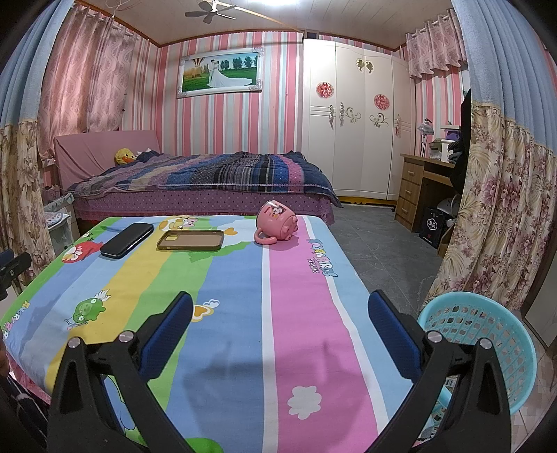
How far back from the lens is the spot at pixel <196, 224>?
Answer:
The camera is 0.53 meters from the spot at pixel <196, 224>.
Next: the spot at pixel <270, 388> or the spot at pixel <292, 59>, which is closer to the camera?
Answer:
The spot at pixel <270, 388> is closest.
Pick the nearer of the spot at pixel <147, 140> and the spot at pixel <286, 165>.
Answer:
The spot at pixel <286, 165>, it seems.
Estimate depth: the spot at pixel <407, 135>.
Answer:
Its depth is about 2.34 meters.
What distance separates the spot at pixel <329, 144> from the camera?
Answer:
It's 2.42 meters away.
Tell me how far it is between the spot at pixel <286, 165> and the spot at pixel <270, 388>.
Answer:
Best guess: 1.39 meters.
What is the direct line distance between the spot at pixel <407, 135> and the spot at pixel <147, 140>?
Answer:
3.73 meters or so.
